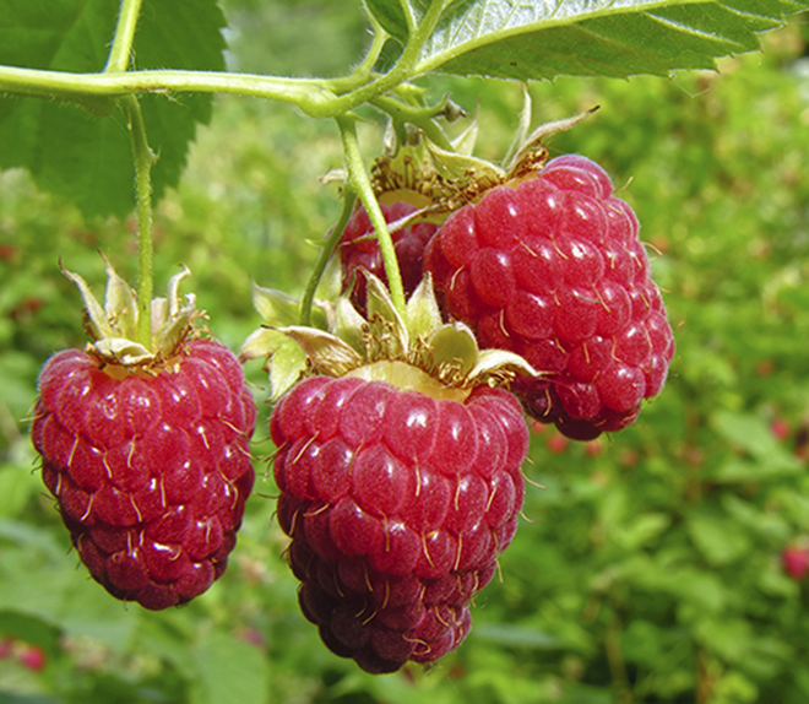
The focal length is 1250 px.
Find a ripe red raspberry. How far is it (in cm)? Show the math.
Position in the image: (395, 509)
Opposite edges: (385, 671), (400, 389)
Apparent span = sqrt((400 - 385)^2 + (671 - 389)^2) = 282 px
True span ≈ 2.3 cm
Distance = focal length * true span / apparent span = 1250 * 2.3 / 282 = 10.2 cm
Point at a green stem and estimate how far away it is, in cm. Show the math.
Position in the image: (144, 216)
Opposite edges: (131, 96), (148, 348)
Apparent span = sqrt((148 - 131)^2 + (348 - 96)^2) = 253 px
True span ≈ 2.2 cm
Distance = focal length * true span / apparent span = 1250 * 2.2 / 253 = 10.9 cm
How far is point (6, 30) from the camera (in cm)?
12.7
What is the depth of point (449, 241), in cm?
10.7
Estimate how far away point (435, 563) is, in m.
0.10
